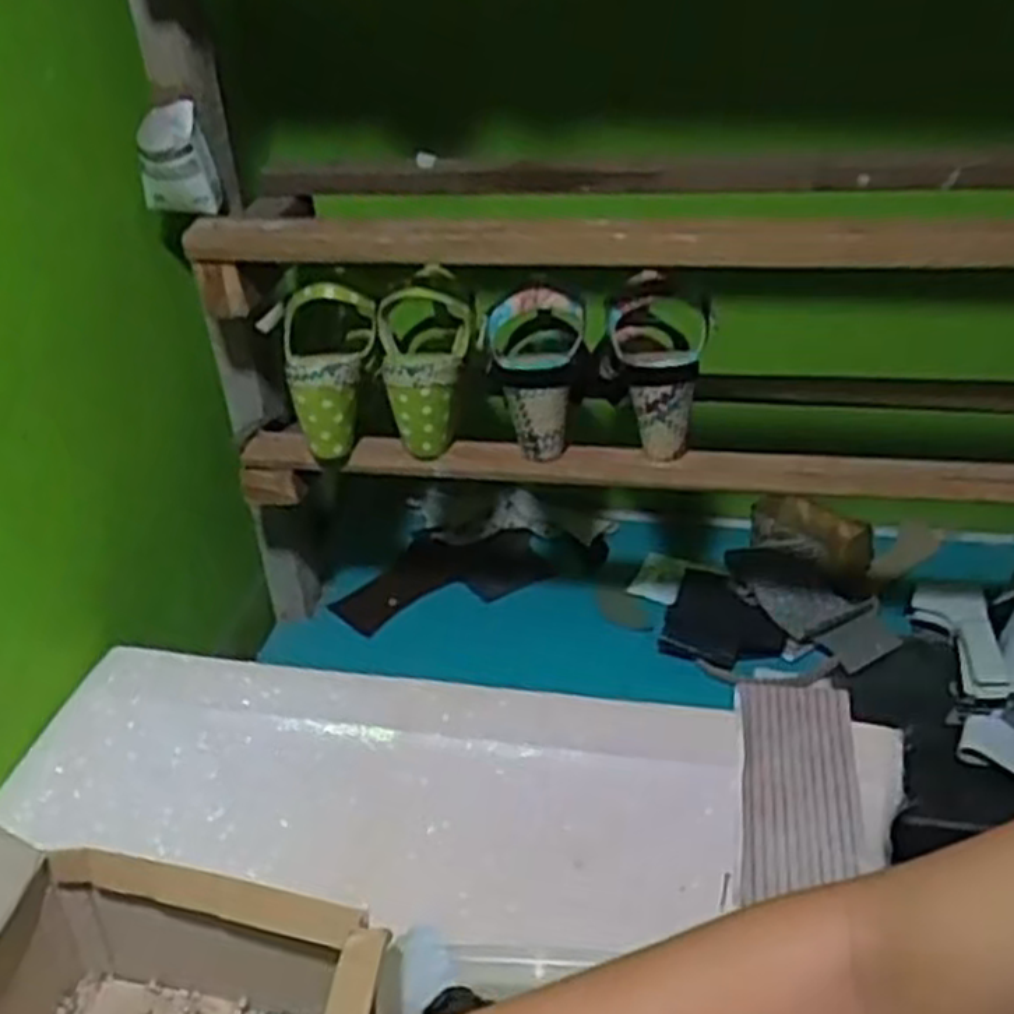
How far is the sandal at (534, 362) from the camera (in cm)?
85.6
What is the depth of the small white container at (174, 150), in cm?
83.1
